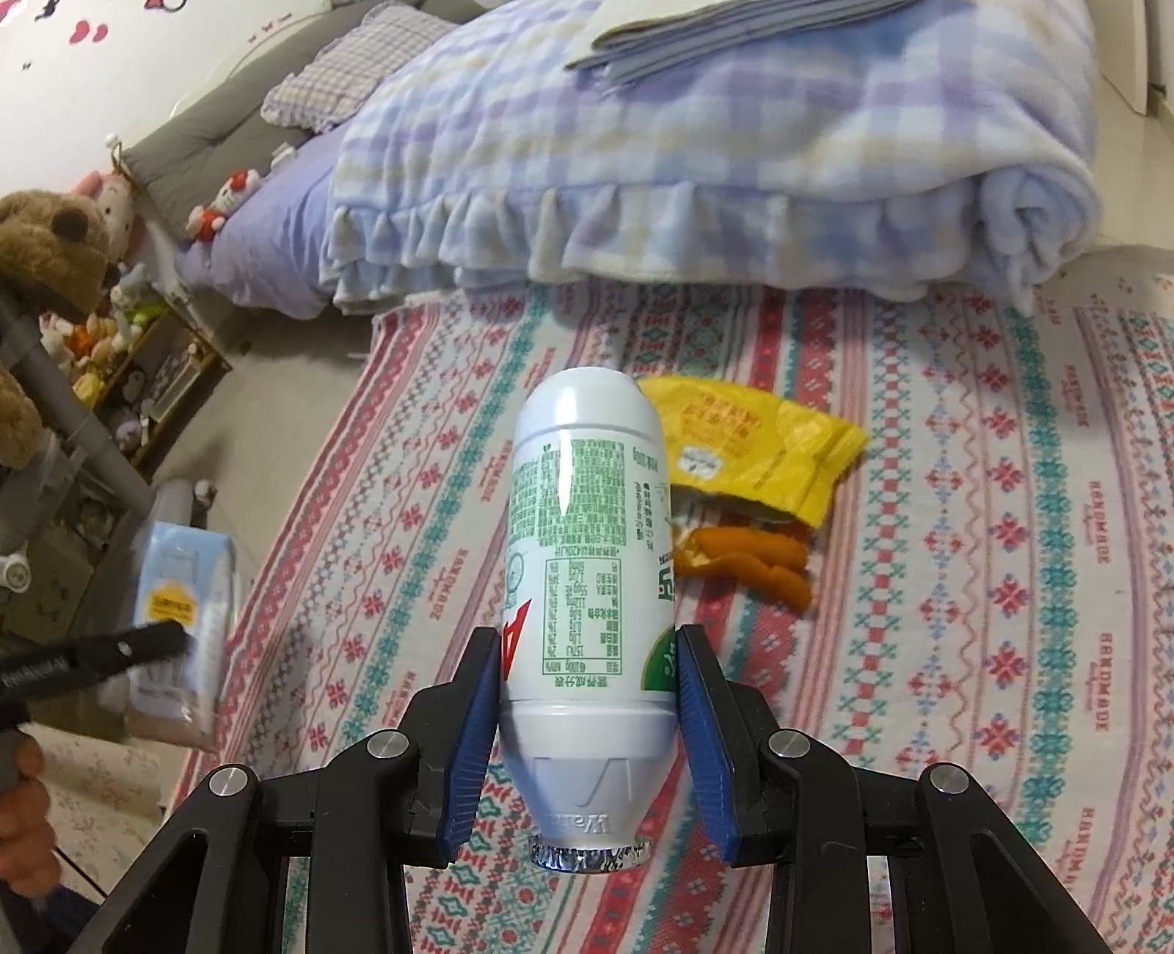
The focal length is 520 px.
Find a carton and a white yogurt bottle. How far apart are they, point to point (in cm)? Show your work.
Carton: at (180, 617), depth ≈ 21.7 cm
White yogurt bottle: at (588, 558), depth ≈ 11.0 cm
Gap across the image ≈ 23.5 cm
Depth gap = 21.7 - 11.0 = 10.7 cm
Straight-line distance = √(gap across the image² + depth gap²) = √(23.5² + 10.7²) = 25.8 cm
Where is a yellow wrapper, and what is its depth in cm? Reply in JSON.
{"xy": [756, 448], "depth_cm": 23.2}
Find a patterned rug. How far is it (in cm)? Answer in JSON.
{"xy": [991, 514], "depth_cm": 18.9}
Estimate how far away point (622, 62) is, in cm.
21.3
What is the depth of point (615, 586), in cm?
10.8
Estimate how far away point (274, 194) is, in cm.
76.6
